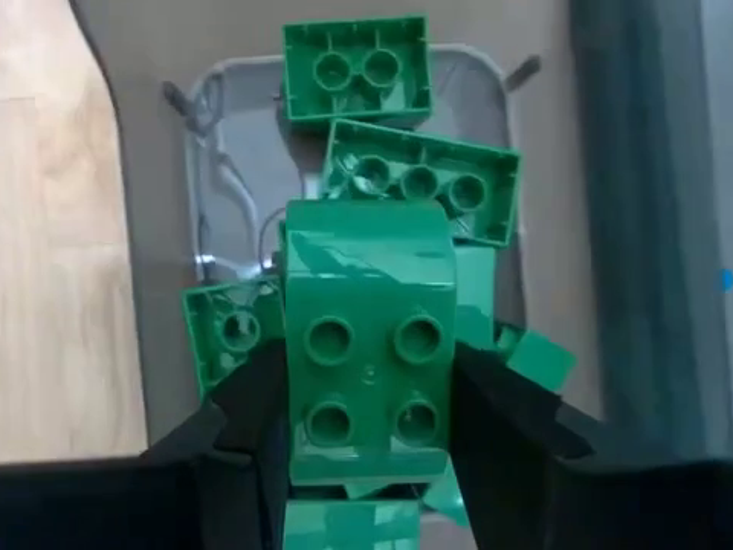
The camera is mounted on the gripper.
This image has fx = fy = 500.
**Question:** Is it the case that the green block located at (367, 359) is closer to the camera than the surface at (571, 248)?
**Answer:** yes

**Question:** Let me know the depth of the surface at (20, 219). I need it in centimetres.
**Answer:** It's roughly 17.2 centimetres from the lens.

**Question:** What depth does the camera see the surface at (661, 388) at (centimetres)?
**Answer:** The camera is 19.6 centimetres from the surface at (661, 388).

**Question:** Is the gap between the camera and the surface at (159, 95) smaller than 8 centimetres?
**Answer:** no

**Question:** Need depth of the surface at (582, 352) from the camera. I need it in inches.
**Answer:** Depth: 7.6 inches.

